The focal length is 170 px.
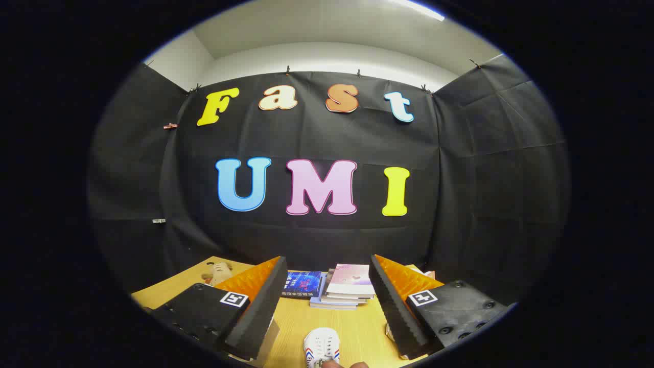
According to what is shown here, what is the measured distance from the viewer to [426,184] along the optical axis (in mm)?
913

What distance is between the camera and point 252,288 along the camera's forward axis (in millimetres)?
81

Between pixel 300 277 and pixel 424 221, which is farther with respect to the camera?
pixel 424 221

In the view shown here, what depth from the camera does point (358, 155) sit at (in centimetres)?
86.4

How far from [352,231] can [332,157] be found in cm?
45.2

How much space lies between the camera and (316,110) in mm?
831

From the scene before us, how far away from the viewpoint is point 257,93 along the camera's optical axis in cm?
79.4

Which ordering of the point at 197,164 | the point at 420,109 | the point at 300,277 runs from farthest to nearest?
the point at 420,109 → the point at 197,164 → the point at 300,277

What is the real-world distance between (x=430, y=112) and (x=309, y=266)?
1386 mm

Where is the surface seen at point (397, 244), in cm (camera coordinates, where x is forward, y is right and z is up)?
(88.5, 39.0, -36.3)

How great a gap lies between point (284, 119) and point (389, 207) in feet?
2.645

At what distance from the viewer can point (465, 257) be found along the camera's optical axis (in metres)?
0.662

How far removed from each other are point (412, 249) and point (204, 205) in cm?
130.2

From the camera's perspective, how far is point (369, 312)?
40.4 centimetres

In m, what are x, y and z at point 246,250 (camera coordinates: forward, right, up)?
(0.804, -0.481, -0.385)

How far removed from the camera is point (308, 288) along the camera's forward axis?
48.5 centimetres

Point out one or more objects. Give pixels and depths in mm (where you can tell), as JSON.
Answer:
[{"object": "white shoe", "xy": [322, 347]}, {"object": "dark blue book", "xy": [302, 282], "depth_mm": 527}, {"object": "light wooden table", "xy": [306, 319]}, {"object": "small plush toy", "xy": [217, 272], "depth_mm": 507}]

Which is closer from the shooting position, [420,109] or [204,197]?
[204,197]
